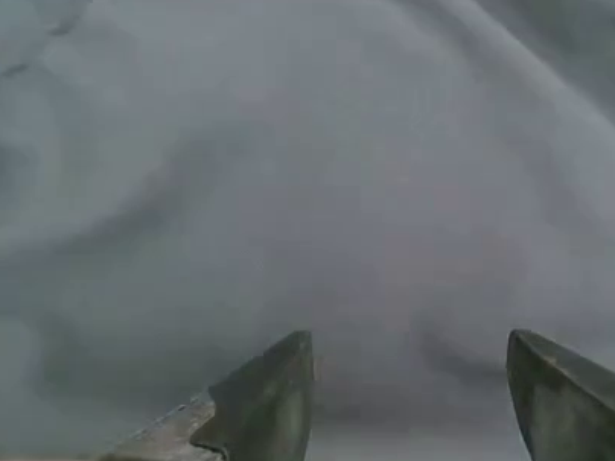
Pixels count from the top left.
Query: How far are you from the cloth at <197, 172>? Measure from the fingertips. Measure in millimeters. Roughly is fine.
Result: 88
